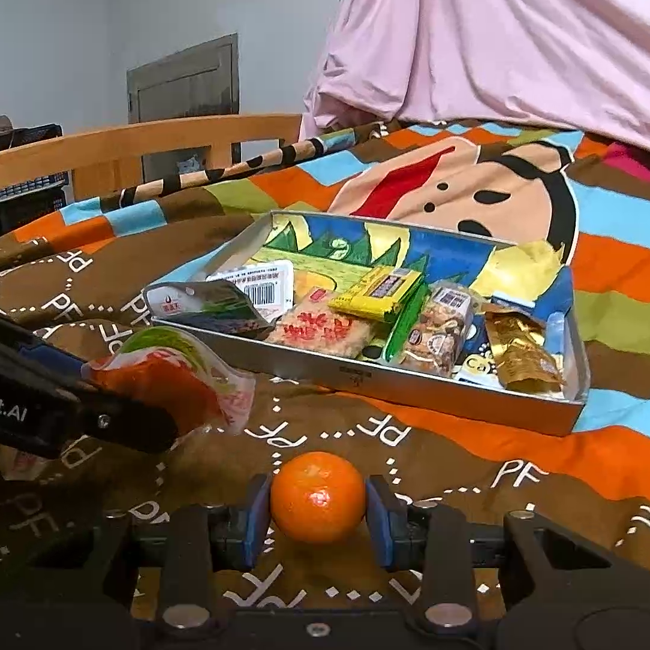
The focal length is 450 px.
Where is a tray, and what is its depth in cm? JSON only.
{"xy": [372, 379], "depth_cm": 31.3}
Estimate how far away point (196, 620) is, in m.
0.05
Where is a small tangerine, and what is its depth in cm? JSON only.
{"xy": [318, 496], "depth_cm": 12.6}
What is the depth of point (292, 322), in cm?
36.3
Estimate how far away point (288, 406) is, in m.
0.31
